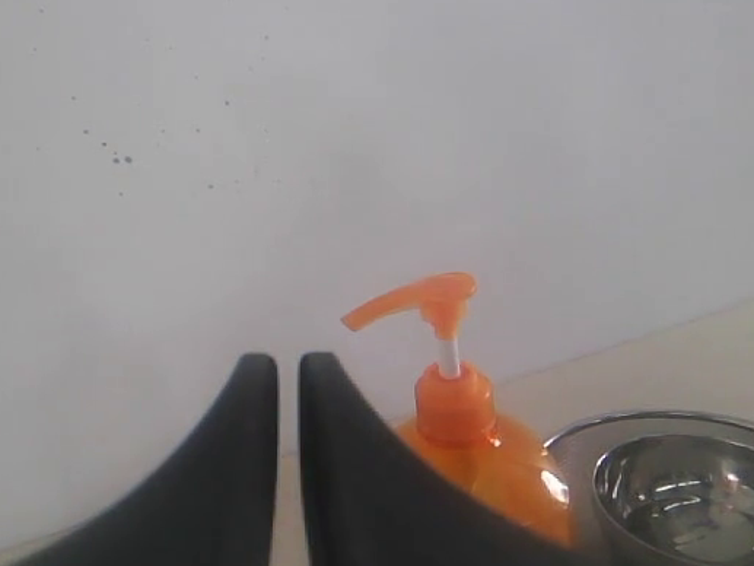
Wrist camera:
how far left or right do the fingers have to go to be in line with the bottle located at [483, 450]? right 90 mm
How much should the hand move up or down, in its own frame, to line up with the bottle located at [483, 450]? down 143 mm
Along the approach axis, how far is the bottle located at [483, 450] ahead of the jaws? 186 mm
